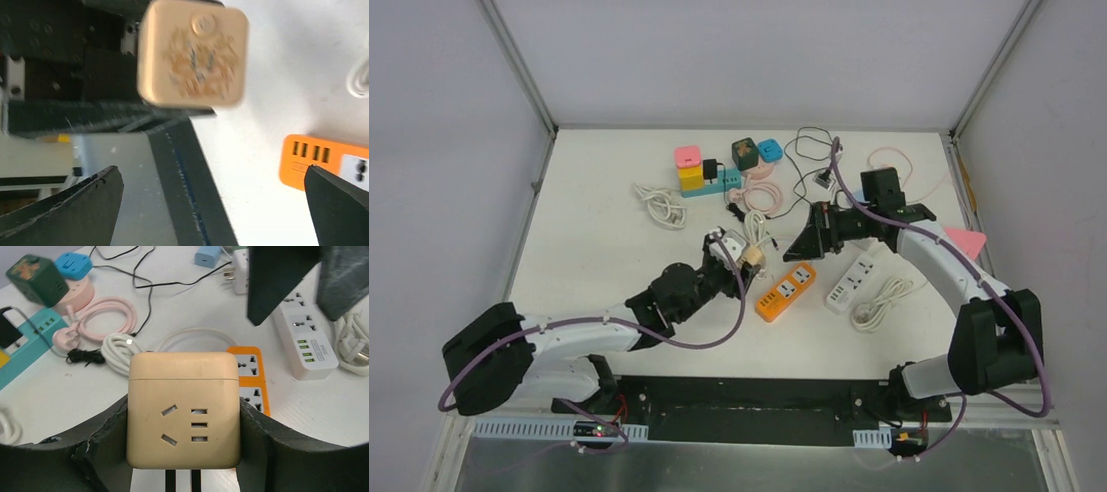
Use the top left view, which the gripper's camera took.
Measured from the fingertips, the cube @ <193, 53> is six centimetres away.
